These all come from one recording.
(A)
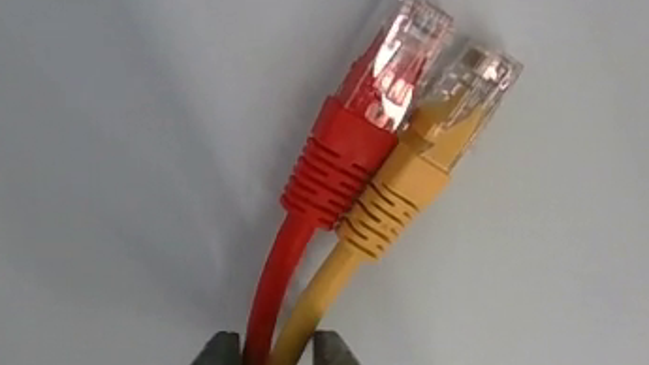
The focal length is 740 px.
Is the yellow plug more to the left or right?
right

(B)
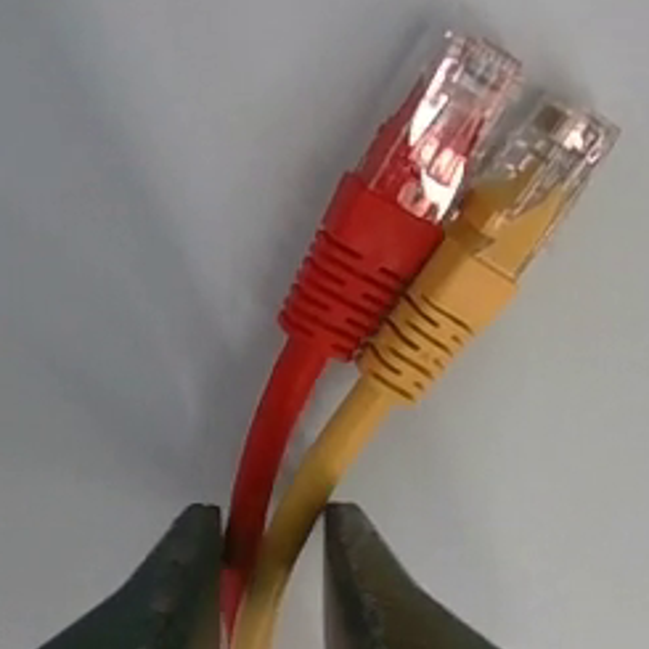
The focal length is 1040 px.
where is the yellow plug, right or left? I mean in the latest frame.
right

